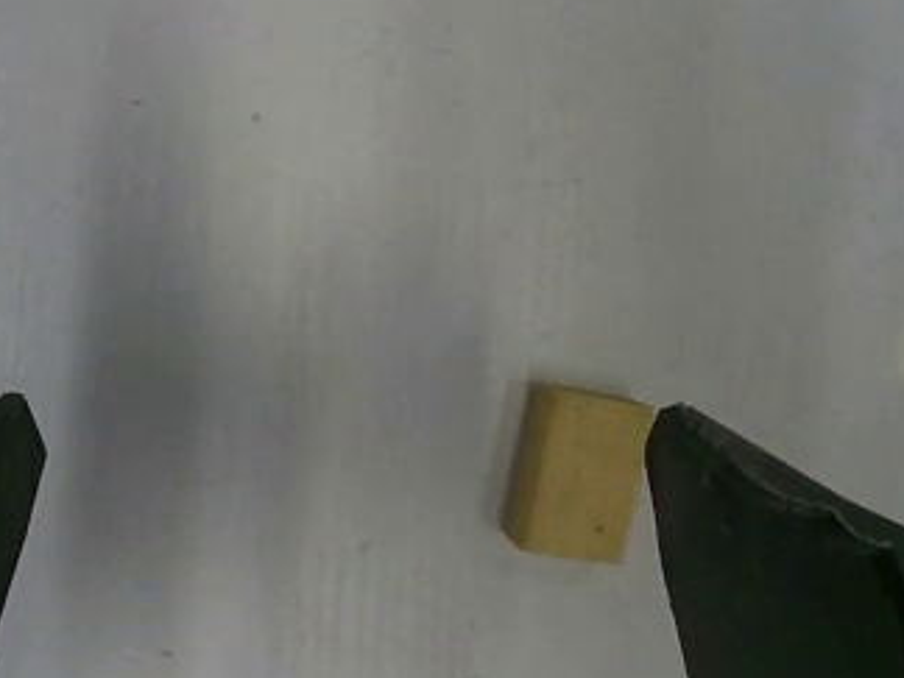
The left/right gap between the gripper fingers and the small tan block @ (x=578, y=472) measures 43 mm to the right.
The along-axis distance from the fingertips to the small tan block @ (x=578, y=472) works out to 27 mm.
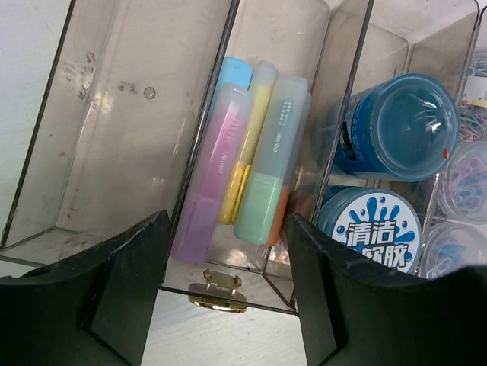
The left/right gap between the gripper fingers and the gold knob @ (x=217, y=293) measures 6 mm to the left.
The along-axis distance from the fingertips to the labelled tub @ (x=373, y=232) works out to 7 mm.
